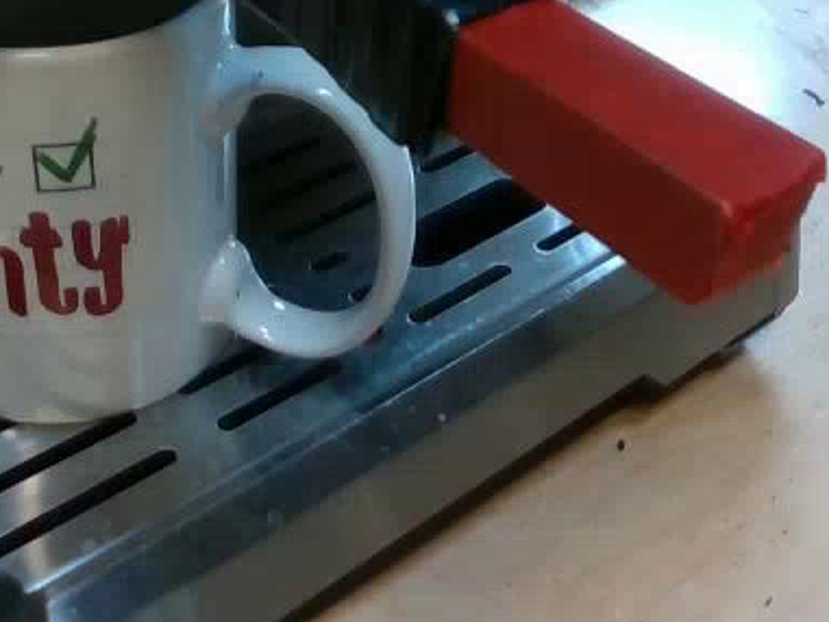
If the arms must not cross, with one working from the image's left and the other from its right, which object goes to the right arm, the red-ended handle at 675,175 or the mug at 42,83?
the red-ended handle

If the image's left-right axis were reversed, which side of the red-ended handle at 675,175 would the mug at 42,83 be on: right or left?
right

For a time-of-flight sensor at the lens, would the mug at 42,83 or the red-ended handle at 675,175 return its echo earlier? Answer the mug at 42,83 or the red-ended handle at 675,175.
the red-ended handle

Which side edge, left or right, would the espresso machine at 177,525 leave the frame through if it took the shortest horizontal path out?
left

